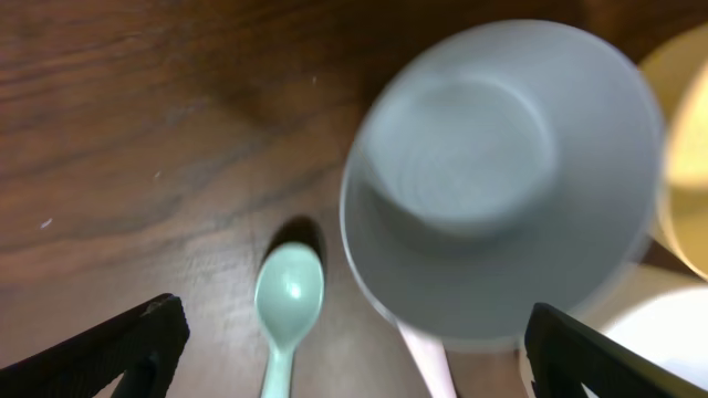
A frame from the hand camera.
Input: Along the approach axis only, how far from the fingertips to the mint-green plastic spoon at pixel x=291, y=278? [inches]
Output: 2.5 inches
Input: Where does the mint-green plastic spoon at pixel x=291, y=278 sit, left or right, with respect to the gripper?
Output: left
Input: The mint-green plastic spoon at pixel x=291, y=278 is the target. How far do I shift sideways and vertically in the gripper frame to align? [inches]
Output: 1.1 inches to the left / 1.2 inches down
